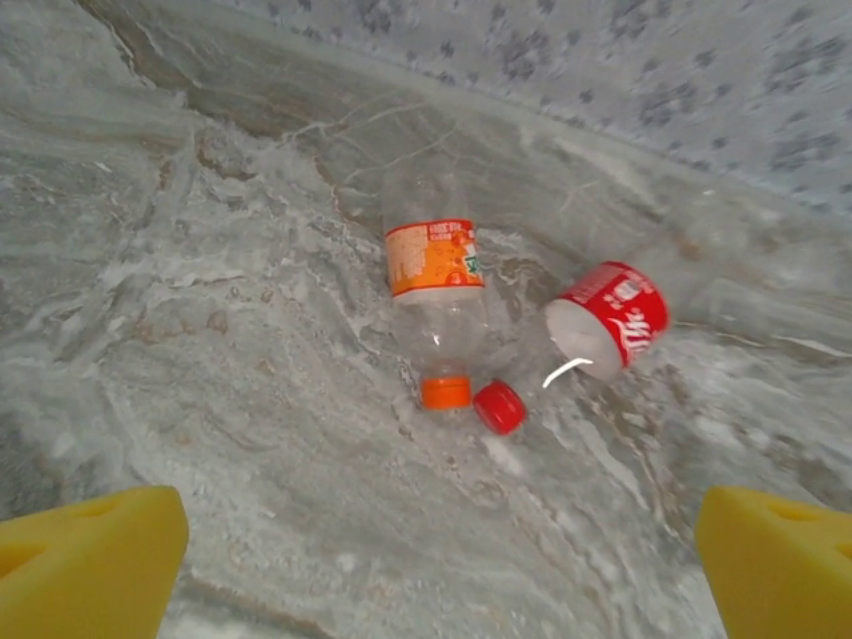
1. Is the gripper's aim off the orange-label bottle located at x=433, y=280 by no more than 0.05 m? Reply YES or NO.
YES
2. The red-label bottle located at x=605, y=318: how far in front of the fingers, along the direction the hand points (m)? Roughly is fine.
0.21 m
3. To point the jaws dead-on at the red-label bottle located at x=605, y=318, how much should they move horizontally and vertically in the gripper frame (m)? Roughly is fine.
right: 0.10 m, then down: 0.06 m
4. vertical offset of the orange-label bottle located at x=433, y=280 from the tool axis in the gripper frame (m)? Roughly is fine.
down: 0.04 m
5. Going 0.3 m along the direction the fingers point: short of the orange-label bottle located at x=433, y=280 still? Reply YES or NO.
NO
